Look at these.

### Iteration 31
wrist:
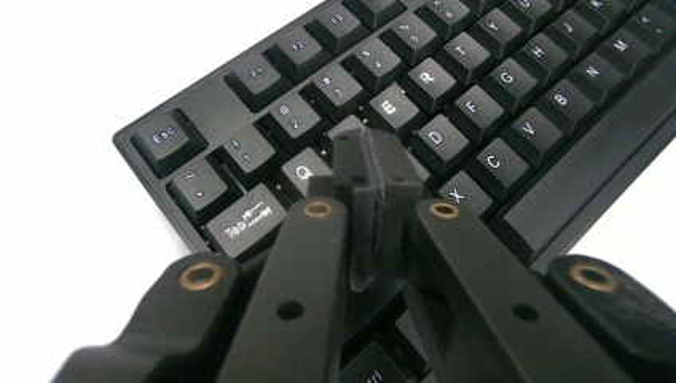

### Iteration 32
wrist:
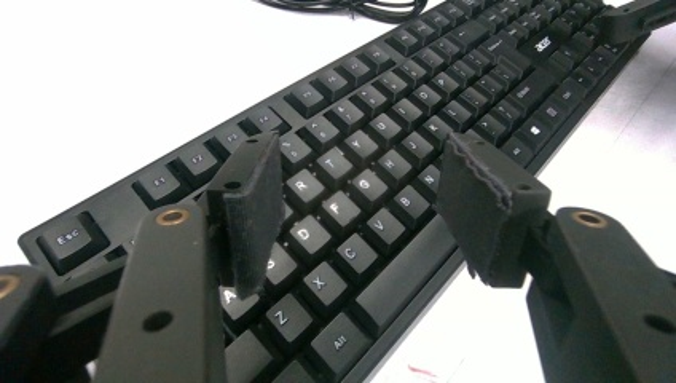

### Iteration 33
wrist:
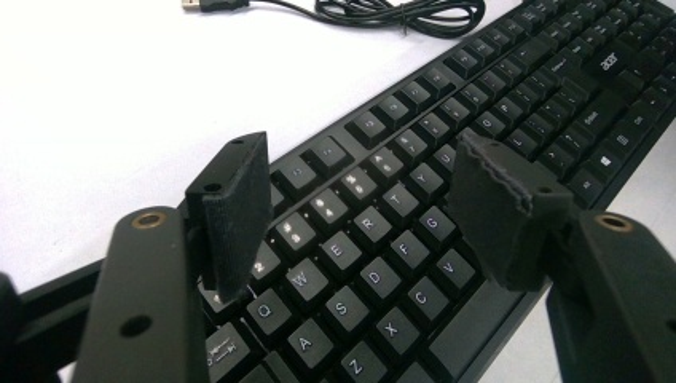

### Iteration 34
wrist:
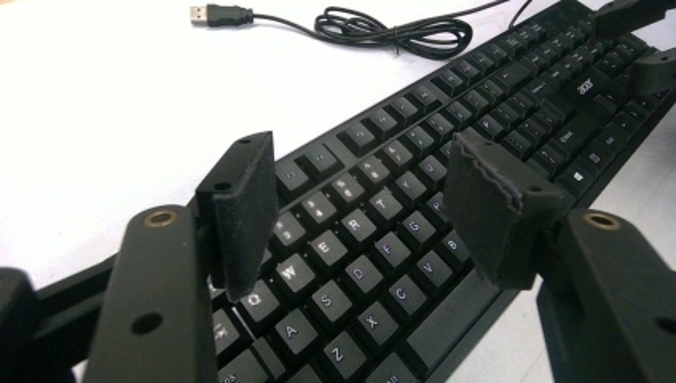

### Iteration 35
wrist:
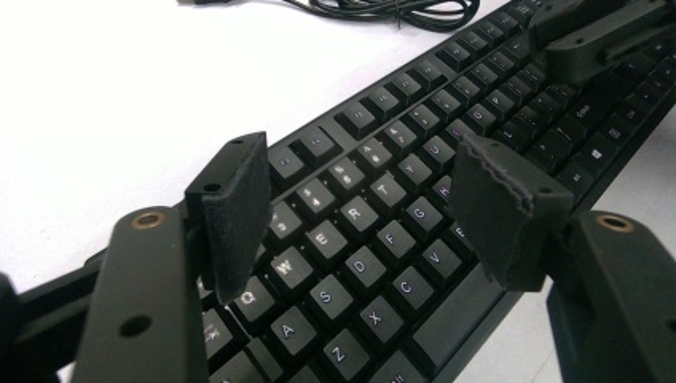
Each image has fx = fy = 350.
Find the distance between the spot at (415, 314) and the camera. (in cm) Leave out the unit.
14

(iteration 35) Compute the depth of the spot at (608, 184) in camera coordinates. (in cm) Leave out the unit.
19

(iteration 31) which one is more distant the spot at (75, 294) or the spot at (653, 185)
spot at (653, 185)

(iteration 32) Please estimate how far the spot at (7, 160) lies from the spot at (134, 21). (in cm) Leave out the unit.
12

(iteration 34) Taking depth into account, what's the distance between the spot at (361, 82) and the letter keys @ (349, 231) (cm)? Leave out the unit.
13

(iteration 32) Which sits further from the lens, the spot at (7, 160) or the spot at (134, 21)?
spot at (134, 21)

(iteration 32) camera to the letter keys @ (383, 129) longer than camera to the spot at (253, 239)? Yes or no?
Yes.

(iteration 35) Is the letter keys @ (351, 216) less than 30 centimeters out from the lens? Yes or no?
Yes.

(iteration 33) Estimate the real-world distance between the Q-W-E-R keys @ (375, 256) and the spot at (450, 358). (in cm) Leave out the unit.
5

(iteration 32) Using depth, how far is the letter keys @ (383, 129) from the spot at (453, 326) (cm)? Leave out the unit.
10

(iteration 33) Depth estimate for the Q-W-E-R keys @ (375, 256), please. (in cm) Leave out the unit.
15

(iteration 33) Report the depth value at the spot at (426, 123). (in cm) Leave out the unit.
19

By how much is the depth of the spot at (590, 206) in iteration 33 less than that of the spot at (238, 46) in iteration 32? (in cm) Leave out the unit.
5

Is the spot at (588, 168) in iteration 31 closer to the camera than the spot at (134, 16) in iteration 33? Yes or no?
Yes.

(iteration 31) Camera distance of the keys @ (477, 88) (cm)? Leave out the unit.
12

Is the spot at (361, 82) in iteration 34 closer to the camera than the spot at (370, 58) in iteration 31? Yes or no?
No.

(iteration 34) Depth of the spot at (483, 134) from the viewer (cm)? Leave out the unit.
21

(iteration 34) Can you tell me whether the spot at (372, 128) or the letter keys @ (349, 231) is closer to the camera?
letter keys @ (349, 231)

